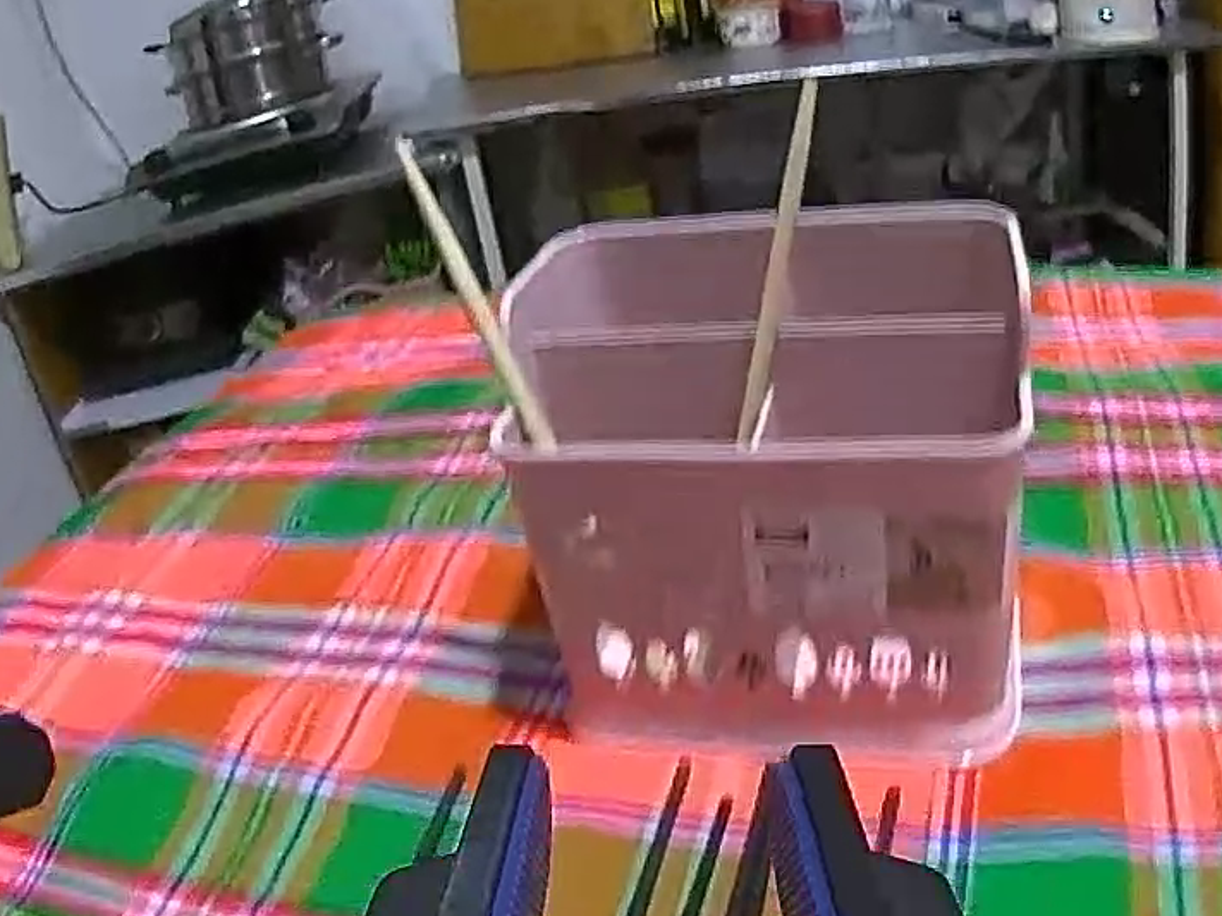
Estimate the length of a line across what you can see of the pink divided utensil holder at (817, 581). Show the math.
Real span ≈ 13.9 cm
Opposite edges: (501, 458), (1021, 482)
Apparent span = √((1021 − 501)² + (482 − 458)²) = 521 px
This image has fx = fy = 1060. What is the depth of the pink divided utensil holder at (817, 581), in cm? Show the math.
Distance = focal length × real span ÷ apparent span = 1060 × 13.9 ÷ 521 = 28.3 cm
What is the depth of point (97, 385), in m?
1.524
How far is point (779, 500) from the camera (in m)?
0.274
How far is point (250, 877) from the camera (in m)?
0.311
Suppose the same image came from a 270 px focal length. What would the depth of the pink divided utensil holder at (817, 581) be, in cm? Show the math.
Distance = focal length × real span ÷ apparent span = 270 × 13.9 ÷ 521 = 7.2 cm
